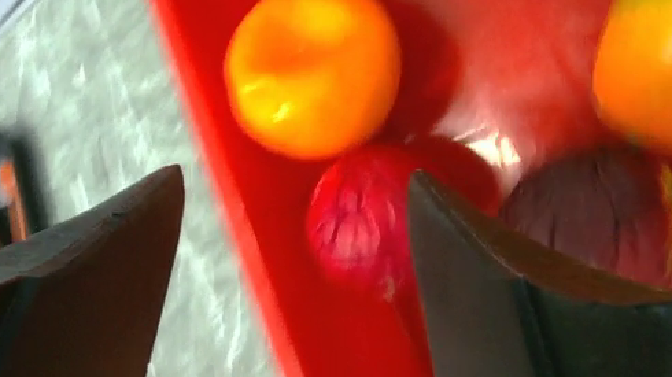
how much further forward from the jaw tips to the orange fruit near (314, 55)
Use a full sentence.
For the fingertips to be even with the orange fruit near (314, 55), the arm must advance 3.4 in.
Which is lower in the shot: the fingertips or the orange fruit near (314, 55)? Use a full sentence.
The fingertips are lower in the shot.
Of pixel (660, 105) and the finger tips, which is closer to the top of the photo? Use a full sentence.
Pixel (660, 105) is nearer the top of the photo than the finger tips.
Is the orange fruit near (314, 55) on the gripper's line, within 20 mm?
No.
